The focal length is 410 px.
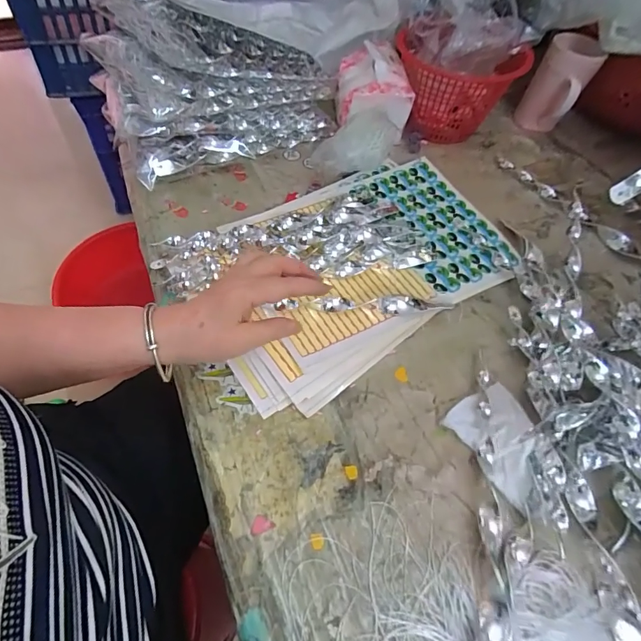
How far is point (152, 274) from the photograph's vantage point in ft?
1.49

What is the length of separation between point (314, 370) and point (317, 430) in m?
0.06

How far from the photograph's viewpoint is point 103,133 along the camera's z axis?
3.553 ft

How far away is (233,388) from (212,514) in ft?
0.37

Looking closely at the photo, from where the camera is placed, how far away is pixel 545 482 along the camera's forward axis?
0.40 metres

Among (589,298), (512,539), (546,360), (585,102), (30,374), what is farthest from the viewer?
(585,102)

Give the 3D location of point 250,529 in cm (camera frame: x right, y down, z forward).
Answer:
(-6.2, 17.3, 34.7)

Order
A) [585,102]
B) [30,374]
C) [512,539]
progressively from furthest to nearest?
1. [585,102]
2. [512,539]
3. [30,374]

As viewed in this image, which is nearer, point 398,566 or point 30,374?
point 30,374

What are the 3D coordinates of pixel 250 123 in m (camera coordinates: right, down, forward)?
(-0.106, -0.291, 0.574)

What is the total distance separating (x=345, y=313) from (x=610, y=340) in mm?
286

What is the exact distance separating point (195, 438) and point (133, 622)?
5.40 inches

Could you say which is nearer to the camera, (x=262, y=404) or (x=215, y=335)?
(x=215, y=335)

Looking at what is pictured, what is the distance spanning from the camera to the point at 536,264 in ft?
1.76

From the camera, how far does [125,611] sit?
0.28 m

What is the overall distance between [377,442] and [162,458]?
224mm

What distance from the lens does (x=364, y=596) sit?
33.6cm

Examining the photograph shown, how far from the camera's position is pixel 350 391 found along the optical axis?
16.53 inches

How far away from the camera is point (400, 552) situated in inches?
14.03

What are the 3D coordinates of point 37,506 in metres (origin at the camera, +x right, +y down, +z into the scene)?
(-0.156, 0.102, 0.213)

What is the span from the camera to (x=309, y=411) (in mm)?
402

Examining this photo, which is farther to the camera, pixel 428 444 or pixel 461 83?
pixel 461 83

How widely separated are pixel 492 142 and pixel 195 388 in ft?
2.03
